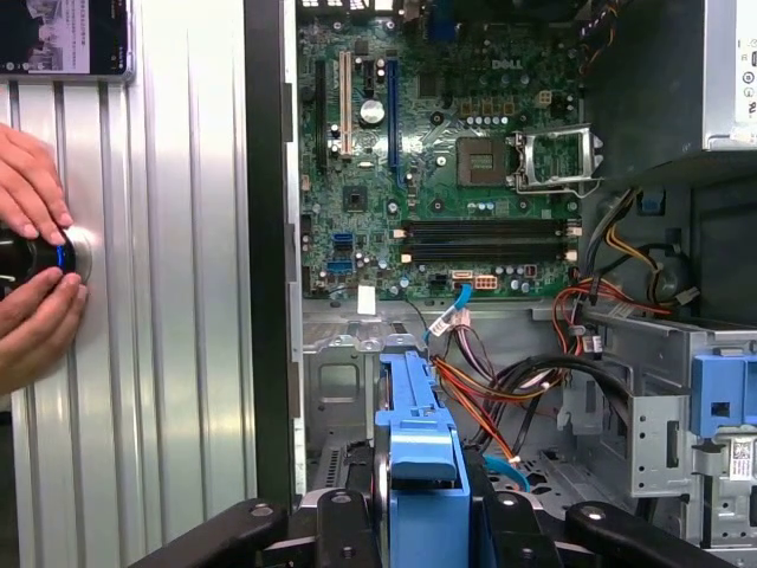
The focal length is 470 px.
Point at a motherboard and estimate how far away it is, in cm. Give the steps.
Position in the image: (442, 144)
Endpoints: (442, 39), (442, 296)
Apparent span = 296 − 39 = 257 px
True span ≈ 22.1 cm
Depth = focal length × true span ÷ apparent span = 470 × 22.1 ÷ 257 = 40.4 cm
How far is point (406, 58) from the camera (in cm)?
40.1
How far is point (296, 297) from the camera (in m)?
0.262
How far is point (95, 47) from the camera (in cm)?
39.9
